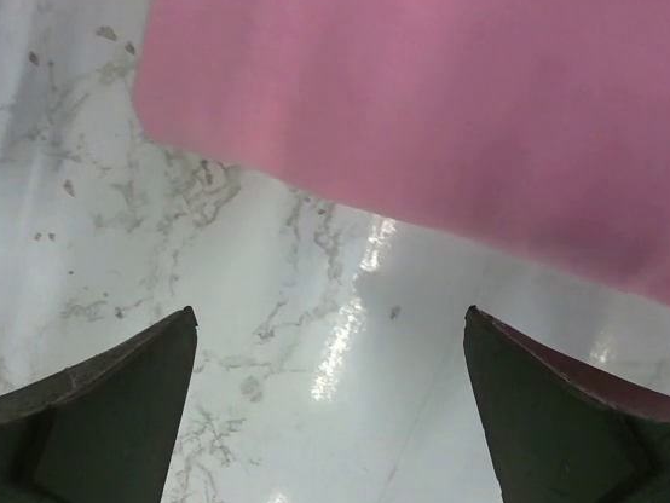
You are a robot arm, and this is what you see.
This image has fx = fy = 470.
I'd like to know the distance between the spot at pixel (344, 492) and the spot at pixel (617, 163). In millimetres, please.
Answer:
179 millimetres.
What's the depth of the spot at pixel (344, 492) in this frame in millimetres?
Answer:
219 millimetres.
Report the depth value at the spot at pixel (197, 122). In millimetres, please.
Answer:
208 millimetres.
